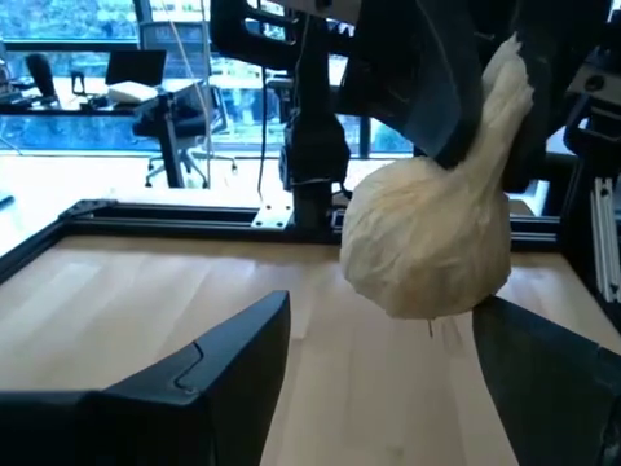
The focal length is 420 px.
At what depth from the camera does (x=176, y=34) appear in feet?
9.892

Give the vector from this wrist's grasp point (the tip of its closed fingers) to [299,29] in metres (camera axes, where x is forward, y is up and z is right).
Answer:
(0.055, 0.099, -0.024)

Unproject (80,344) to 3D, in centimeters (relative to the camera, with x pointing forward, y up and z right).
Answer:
(43.6, -11.2, -22.8)

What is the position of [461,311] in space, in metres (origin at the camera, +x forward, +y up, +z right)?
(0.097, -0.019, 0.036)

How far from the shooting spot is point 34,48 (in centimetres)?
315.5

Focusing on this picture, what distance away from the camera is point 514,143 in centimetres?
8.7

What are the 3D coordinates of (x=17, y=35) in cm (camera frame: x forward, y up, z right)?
(313.0, 138.5, -204.6)

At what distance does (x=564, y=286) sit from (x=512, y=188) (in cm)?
47.9

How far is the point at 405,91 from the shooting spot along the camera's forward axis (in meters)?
0.133

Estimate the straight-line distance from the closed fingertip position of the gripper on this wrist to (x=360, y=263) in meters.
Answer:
0.016

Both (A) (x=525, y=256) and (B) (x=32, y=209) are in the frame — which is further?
(B) (x=32, y=209)

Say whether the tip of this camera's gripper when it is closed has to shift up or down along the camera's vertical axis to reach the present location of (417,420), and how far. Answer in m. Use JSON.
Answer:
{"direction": "down", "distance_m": 0.134}

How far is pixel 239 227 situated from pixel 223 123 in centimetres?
274.3

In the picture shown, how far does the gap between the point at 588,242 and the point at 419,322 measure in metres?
0.258

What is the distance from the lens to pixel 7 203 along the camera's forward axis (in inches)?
112.61

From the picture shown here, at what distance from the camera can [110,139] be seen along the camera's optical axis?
3.409 meters

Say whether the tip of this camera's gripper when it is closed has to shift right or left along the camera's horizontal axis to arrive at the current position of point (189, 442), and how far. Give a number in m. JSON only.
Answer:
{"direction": "left", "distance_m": 0.036}

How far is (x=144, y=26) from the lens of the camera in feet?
9.871

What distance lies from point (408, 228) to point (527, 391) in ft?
0.134

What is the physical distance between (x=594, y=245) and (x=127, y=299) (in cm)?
56.4

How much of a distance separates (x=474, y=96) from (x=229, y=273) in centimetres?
47.4

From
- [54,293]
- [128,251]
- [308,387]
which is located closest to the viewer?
[308,387]

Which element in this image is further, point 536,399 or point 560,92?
point 560,92

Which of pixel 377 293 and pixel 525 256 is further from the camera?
pixel 525 256

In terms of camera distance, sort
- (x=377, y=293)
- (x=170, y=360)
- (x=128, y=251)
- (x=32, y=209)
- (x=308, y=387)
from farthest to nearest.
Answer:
(x=32, y=209)
(x=128, y=251)
(x=308, y=387)
(x=377, y=293)
(x=170, y=360)

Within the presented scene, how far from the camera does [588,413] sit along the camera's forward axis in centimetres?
5.9

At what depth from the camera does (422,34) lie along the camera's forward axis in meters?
0.111
